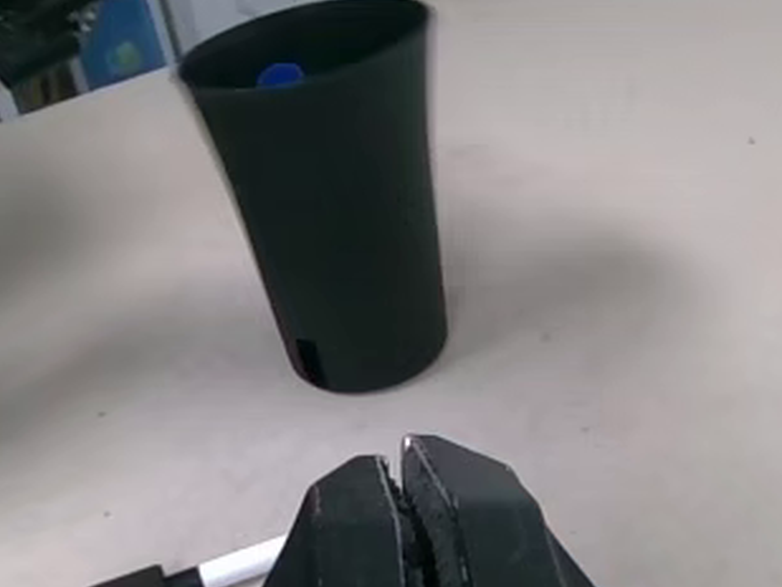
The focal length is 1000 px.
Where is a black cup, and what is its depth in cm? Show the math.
Pixel: (370, 325)
Endpoints: (302, 5), (324, 387)
Size in the image = √((324 - 302)² + (387 - 5)²) = 383 px
True size ≈ 13.1 cm
Distance = focal length · true size / size in the image = 1000 · 13.1 / 383 = 34.2 cm
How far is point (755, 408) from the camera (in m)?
0.299
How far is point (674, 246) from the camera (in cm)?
38.0
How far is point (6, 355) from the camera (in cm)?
43.5
